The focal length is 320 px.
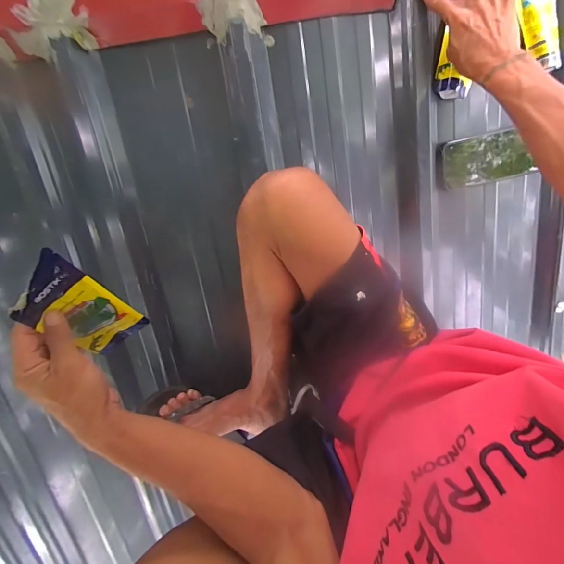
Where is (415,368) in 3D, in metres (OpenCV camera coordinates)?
(0.167, 0.104, 0.413)

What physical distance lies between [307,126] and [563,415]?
1.406ft

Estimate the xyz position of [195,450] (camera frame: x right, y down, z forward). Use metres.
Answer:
(-0.090, 0.171, 0.354)

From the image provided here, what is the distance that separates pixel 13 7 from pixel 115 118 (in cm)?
15.7

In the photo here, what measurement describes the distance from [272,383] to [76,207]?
0.414 m

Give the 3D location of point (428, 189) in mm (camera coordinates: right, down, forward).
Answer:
(236, -152, 500)

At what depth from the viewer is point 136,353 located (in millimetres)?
566

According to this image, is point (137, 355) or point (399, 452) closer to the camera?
point (399, 452)

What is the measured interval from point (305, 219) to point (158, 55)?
327 millimetres

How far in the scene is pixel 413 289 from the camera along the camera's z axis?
0.567 meters

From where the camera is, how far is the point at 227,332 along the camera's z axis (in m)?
0.585

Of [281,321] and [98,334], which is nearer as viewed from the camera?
[98,334]

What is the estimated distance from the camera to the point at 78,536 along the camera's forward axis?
0.723 m

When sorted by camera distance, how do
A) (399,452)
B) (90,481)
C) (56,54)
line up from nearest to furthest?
(399,452) < (56,54) < (90,481)

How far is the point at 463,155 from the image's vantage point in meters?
0.504

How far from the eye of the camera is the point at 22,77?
0.405 m

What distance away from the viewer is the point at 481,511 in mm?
222

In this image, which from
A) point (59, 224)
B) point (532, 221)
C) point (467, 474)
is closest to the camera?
point (467, 474)

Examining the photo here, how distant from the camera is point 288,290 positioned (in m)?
0.440

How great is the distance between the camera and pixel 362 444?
1.356 ft

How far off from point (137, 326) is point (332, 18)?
0.498 metres

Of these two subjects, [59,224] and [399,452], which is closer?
[399,452]

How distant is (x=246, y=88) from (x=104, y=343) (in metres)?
0.379
